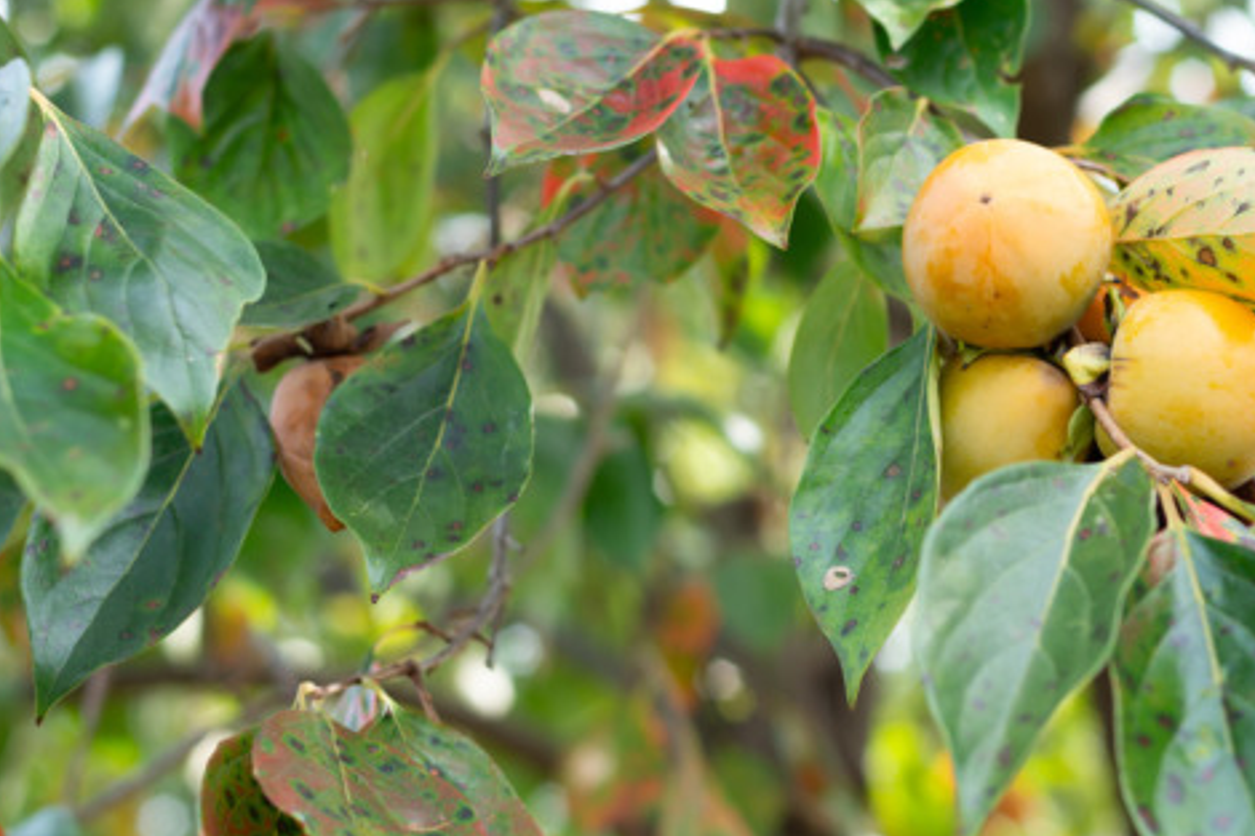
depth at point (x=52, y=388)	49.5 centimeters
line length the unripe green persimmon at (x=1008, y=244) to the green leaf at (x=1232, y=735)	13.6 centimeters
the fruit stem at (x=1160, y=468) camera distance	54.9 centimeters
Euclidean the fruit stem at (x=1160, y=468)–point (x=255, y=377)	28.8 centimeters
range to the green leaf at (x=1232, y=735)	50.3 centimeters
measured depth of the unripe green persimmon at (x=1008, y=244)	56.7 centimeters
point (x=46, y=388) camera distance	49.5 centimeters
